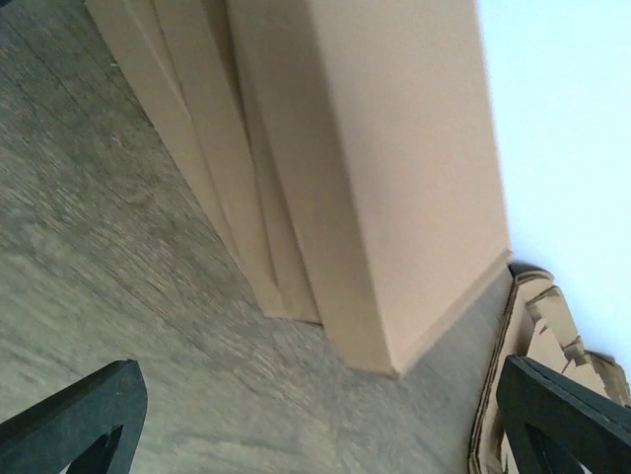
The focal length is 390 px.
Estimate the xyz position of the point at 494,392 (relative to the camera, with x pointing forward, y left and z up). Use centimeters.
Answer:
(52.9, -24.2, -21.0)

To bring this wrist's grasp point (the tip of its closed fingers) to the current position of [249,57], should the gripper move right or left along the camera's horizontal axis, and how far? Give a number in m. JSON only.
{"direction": "left", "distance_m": 0.026}

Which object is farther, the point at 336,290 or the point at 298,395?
the point at 298,395

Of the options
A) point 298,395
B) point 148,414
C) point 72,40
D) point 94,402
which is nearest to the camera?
point 94,402

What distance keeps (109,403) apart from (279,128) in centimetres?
10.2

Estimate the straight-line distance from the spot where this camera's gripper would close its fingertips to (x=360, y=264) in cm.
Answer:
5.5

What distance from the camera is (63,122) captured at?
18.3 cm

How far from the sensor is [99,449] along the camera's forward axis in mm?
81

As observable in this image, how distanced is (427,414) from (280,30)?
41.9 cm

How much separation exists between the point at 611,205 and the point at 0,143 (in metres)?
0.569

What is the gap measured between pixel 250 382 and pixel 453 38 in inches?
9.22

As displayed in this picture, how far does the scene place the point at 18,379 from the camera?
172 mm

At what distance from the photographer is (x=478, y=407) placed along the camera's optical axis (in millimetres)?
519

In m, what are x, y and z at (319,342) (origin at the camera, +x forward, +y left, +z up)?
(0.306, 0.000, -0.080)

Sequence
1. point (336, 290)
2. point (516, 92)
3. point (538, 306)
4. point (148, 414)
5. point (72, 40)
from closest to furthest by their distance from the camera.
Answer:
point (336, 290) → point (72, 40) → point (148, 414) → point (516, 92) → point (538, 306)

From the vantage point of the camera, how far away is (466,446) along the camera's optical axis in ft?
1.634

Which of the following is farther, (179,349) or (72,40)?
(179,349)

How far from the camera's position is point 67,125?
184 millimetres

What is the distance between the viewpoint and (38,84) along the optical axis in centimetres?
17.6

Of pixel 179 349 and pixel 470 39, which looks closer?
pixel 470 39

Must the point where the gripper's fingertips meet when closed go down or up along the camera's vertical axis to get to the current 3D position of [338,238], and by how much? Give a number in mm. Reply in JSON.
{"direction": "up", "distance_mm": 35}

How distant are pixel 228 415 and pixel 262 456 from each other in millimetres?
47

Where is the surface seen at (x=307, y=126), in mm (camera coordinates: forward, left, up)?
(135, 4, 40)

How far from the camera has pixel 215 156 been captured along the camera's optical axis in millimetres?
190

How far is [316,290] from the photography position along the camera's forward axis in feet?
0.531

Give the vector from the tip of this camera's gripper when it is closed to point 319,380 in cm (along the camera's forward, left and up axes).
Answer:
(21.2, 0.0, -7.7)

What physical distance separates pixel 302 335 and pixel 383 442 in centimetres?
16.1
